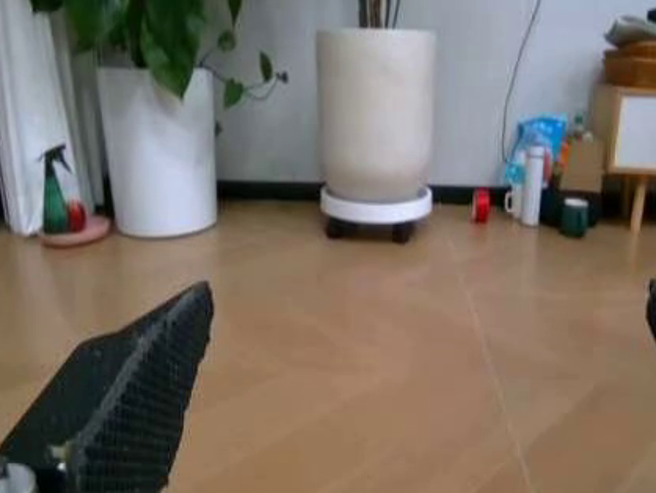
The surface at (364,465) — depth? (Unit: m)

0.76m

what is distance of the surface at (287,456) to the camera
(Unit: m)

0.79m

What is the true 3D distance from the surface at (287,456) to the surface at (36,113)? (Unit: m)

1.42m

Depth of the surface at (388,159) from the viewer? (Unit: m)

1.60m

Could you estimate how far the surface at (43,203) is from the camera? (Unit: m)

1.72m

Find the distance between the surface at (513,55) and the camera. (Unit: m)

1.95m

